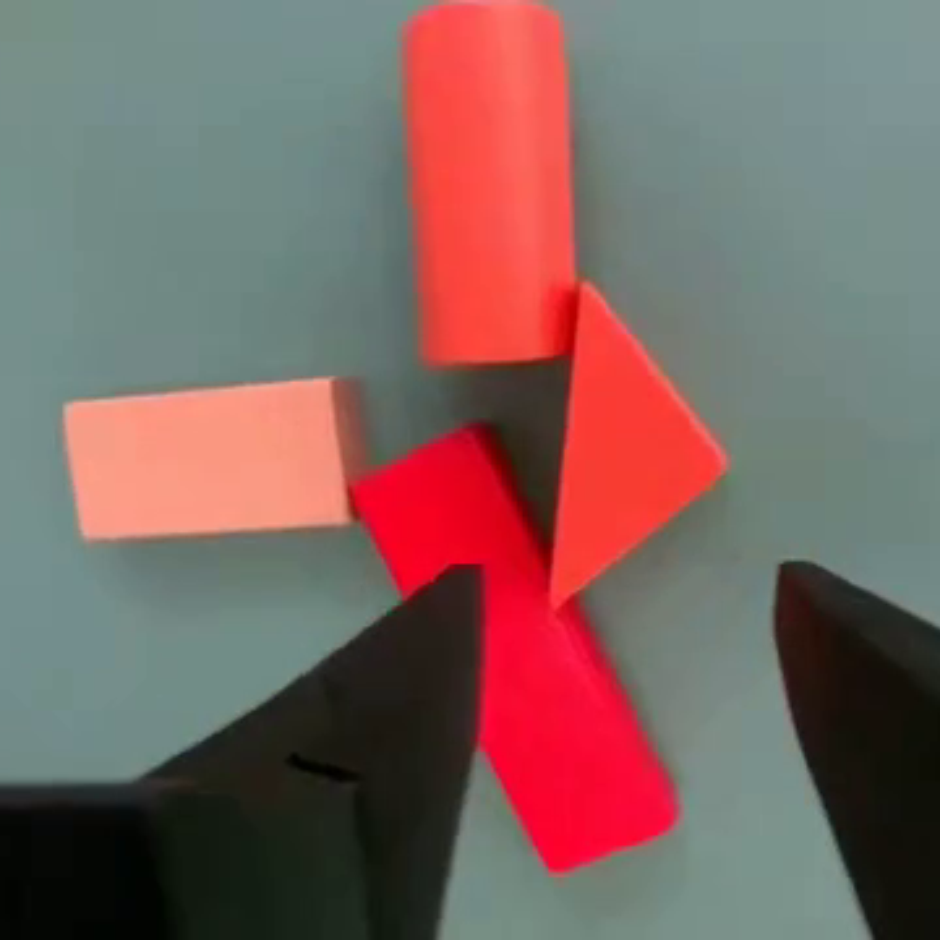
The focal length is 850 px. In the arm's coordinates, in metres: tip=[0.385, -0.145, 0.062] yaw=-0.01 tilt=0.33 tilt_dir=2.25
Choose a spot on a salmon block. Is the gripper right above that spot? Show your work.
Salmon block: at (210, 458)
Spot straight below the gripper: (693, 517)
Error right in the picture ≈ -0.100 m
Error up in the picture ≈ 0.013 m
Picture right, in the arm's axes = (cos(yaw), sin(yaw)) = (cos(-0.01), sin(-0.01)) = (1.000, -0.010)
Picture up, in the arm's axes = (-sin(yaw), cos(yaw)) = (0.010, 1.000)
Move = error right · picture right + error up · picture up = -0.100 · (1.000, -0.010) + 0.013 · (0.010, 1.000) = (-0.100, 0.014) m
New position = tip + move = (0.385, -0.145) + (-0.100, 0.014) = (0.285, -0.131) m
Distance to move = √((-0.100)² + 0.014²) = 0.101 m
Lined up (within 0.02 m)? 0.101 ≥ 0.02, so no
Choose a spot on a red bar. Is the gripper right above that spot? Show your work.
Red bar: at (510, 651)
Spot straight below the gripper: (693, 517)
Error right in the picture ≈ -0.035 m
Error up in the picture ≈ -0.025 m
Picture right, in the arm's axes = (cos(yaw), sin(yaw)) = (cos(-0.01), sin(-0.01)) = (1.000, -0.010)
Picture up, in the arm's axes = (-sin(yaw), cos(yaw)) = (0.010, 1.000)
Move = error right · picture right + error up · picture up = -0.035 · (1.000, -0.010) + (-0.025) · (0.010, 1.000) = (-0.035, -0.025) m
New position = tip + move = (0.385, -0.145) + (-0.035, -0.025) = (0.350, -0.170) m
Distance to move = √((-0.035)² + (-0.025)²) = 0.043 m
Lined up (within 0.02 m)? 0.043 ≥ 0.02, so no
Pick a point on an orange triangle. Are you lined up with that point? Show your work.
Orange triangle: at (614, 447)
Spot straight below the gripper: (693, 517)
Error right in the picture ≈ -0.012 m
Error up in the picture ≈ 0.017 m
Picture right, in the arm's axes = (cos(yaw), sin(yaw)) = (cos(-0.01), sin(-0.01)) = (1.000, -0.010)
Picture up, in the arm's axes = (-sin(yaw), cos(yaw)) = (0.010, 1.000)
Move = error right · picture right + error up · picture up = -0.012 · (1.000, -0.010) + 0.017 · (0.010, 1.000) = (-0.012, 0.017) m
New position = tip + move = (0.385, -0.145) + (-0.012, 0.017) = (0.373, -0.128) m
Distance to move = √((-0.012)² + 0.017²) = 0.021 m
Lined up (within 0.02 m)? 0.021 ≥ 0.02, so no
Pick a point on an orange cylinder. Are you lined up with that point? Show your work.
Orange cylinder: at (489, 178)
Spot straight below the gripper: (693, 517)
Error right in the picture ≈ -0.035 m
Error up in the picture ≈ 0.065 m
Picture right, in the arm's axes = (cos(yaw), sin(yaw)) = (cos(-0.01), sin(-0.01)) = (1.000, -0.010)
Picture up, in the arm's axes = (-sin(yaw), cos(yaw)) = (0.010, 1.000)
Move = error right · picture right + error up · picture up = -0.035 · (1.000, -0.010) + 0.065 · (0.010, 1.000) = (-0.034, 0.065) m
New position = tip + move = (0.385, -0.145) + (-0.034, 0.065) = (0.351, -0.080) m
Distance to move = √((-0.034)² + 0.065²) = 0.073 m
Lined up (within 0.02 m)? 0.073 ≥ 0.02, so no
